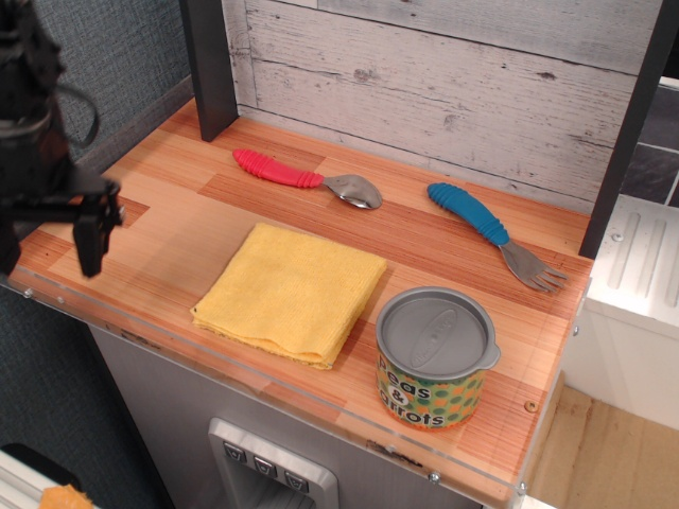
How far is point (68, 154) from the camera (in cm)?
40.4
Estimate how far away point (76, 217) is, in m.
0.387
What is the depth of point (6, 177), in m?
0.364
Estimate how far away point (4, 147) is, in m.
0.351
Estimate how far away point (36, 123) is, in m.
0.345
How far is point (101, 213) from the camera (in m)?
0.392
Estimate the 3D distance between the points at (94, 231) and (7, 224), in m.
0.066
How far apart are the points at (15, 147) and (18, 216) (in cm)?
5.5
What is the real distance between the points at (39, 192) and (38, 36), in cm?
8.8
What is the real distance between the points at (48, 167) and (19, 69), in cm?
6.1
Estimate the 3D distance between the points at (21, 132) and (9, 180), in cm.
4.0
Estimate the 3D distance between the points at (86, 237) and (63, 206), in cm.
2.5
